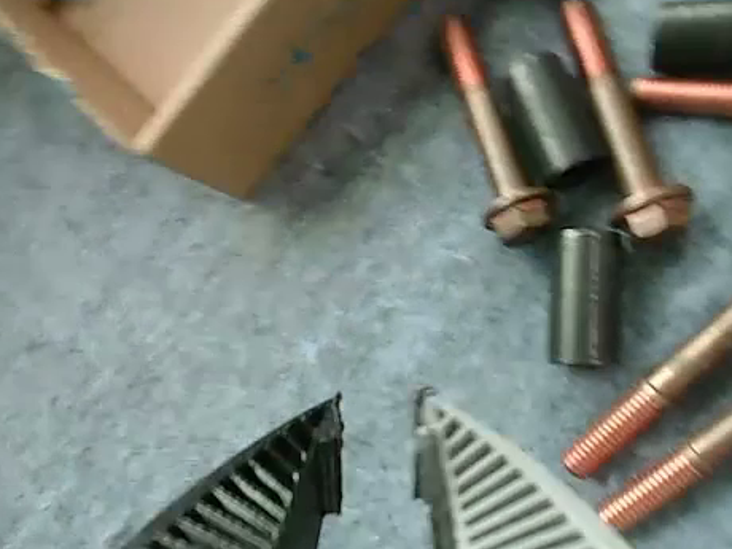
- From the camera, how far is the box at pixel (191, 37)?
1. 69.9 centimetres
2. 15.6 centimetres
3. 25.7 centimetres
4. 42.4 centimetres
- 3. 25.7 centimetres
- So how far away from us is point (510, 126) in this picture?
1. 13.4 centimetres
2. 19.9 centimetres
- 2. 19.9 centimetres
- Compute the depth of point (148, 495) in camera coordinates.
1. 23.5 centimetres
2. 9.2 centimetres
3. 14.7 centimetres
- 1. 23.5 centimetres
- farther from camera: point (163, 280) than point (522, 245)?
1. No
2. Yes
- 2. Yes
